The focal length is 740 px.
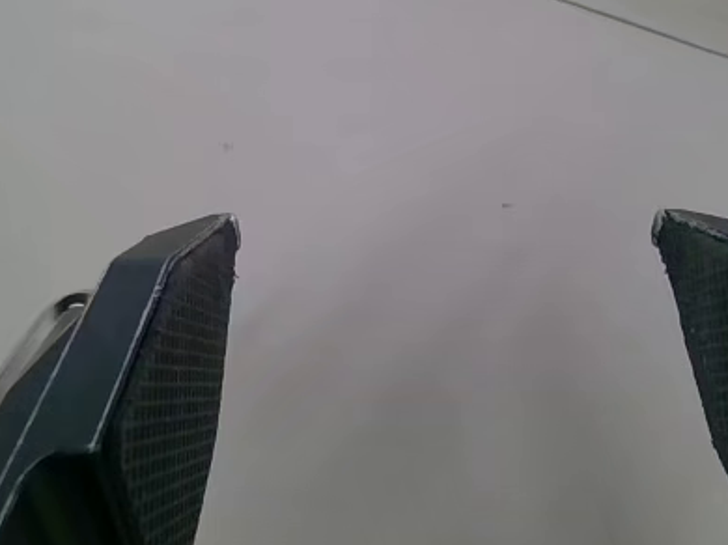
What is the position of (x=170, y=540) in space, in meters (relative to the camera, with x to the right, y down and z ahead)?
(-0.018, 0.025, 0.071)

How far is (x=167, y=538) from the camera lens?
70 millimetres

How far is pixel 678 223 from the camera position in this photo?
0.098m

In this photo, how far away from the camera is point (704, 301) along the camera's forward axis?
0.091m

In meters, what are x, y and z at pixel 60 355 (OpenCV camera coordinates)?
(-0.027, 0.007, 0.065)

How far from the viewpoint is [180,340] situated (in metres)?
0.074

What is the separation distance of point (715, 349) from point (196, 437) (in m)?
0.060

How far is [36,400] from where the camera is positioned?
0.061 meters

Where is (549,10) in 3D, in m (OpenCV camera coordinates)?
(0.073, -0.102, 0.281)

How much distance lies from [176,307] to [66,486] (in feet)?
0.069

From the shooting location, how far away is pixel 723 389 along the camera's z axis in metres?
0.086

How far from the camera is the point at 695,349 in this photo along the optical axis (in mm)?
93

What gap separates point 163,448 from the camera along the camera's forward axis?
69 mm

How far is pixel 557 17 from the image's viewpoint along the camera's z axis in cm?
27.9
